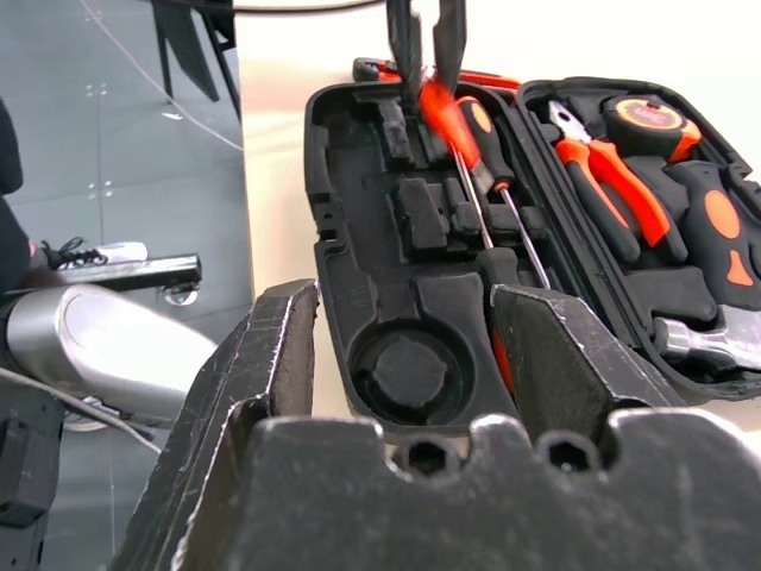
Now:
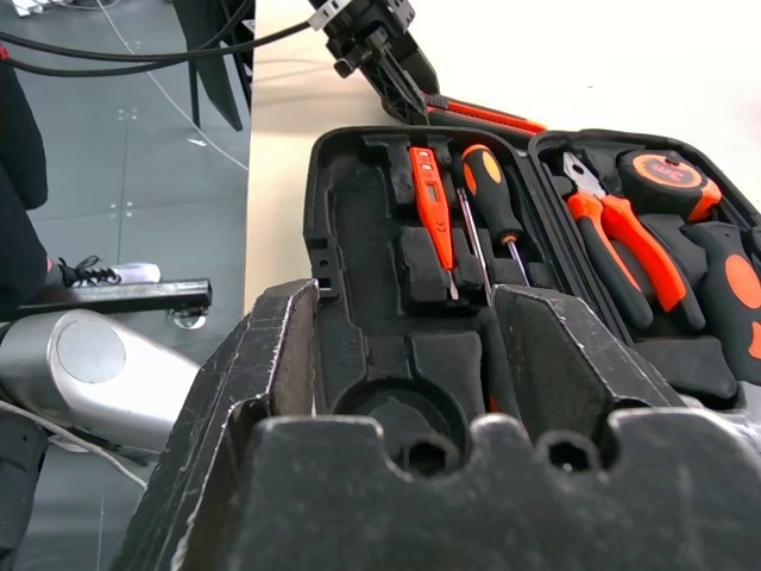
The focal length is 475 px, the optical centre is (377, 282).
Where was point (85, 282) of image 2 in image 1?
[71, 264]
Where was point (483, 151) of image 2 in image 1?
[472, 102]
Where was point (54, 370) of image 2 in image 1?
[64, 343]
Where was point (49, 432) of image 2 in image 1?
[65, 403]
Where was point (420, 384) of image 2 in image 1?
[427, 324]
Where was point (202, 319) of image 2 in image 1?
[194, 294]
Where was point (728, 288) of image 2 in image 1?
[708, 221]
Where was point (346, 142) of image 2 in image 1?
[337, 99]
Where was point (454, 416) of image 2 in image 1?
[462, 350]
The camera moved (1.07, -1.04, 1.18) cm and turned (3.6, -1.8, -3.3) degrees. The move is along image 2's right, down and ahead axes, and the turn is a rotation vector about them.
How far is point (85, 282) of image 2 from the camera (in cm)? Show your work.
In image 1: (71, 264)
Lens distortion: small
Without the rotation = (71, 264) rotated by (-3.6, 1.8, 3.3) degrees = (93, 277)
Disparity in x = 93 - 85 = 8 px, too small to triangulate
Estimated depth ~ 101.8 cm
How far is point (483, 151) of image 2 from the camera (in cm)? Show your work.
In image 1: (472, 102)
Lens distortion: small
Without the rotation = (472, 102) rotated by (-3.6, 1.8, 3.3) degrees = (495, 140)
Disparity in x = 495 - 483 = 12 px
Pixels from centre = 495 - 377 = 118 px
Depth = (focal length * move right - pixels from centre * move ahead) / disparity = (475 * 1.07 - 118 * 1.18) / 12 = (508.25 - 139.24) / 12 = 369.01 / 12 = 30.8 cm
